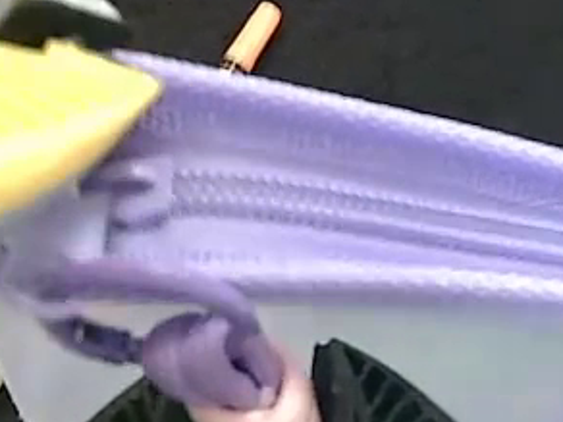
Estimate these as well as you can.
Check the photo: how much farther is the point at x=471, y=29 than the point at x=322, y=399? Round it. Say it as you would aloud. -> nineteen centimetres
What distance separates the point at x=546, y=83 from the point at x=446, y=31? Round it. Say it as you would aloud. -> four centimetres
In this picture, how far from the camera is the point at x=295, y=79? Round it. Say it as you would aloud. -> thirty-one centimetres
